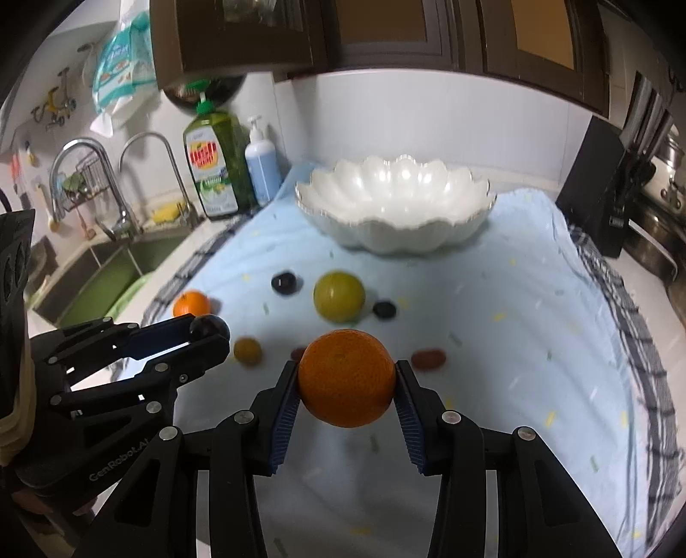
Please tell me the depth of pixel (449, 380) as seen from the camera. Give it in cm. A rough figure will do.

19 centimetres

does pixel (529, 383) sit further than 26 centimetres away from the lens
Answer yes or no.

no

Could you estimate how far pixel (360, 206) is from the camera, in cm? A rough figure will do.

42 centimetres

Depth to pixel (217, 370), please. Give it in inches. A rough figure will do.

8 inches

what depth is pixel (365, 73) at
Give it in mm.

343 millimetres

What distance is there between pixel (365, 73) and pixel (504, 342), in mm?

468 millimetres

